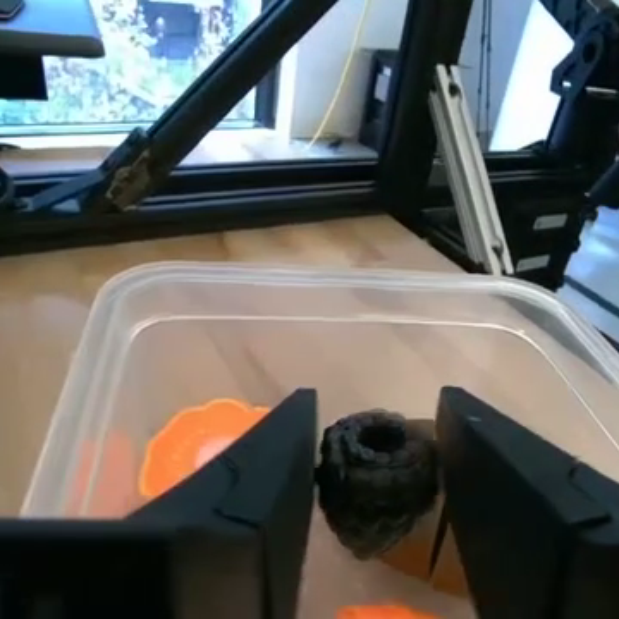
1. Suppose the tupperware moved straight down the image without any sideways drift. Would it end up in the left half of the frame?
Yes.
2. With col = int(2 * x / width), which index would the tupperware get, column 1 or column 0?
Column 0.
